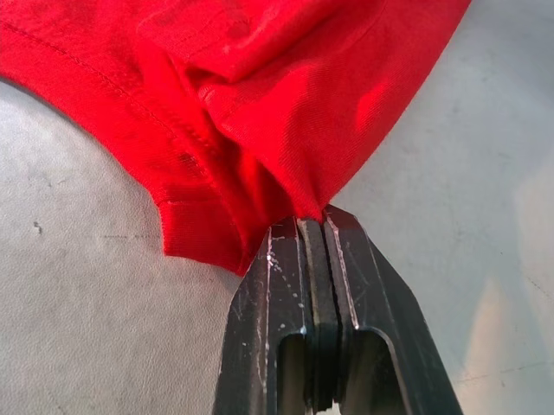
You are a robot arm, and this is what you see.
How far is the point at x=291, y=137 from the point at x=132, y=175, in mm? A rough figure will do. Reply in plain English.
The distance from the point at x=291, y=137 to the point at x=132, y=175 is 47 mm.
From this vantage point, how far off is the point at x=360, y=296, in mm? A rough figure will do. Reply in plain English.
The image puts the point at x=360, y=296 at a depth of 60 mm.
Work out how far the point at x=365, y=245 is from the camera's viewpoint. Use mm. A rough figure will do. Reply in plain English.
Measured from the camera, the point at x=365, y=245 is 71 mm away.
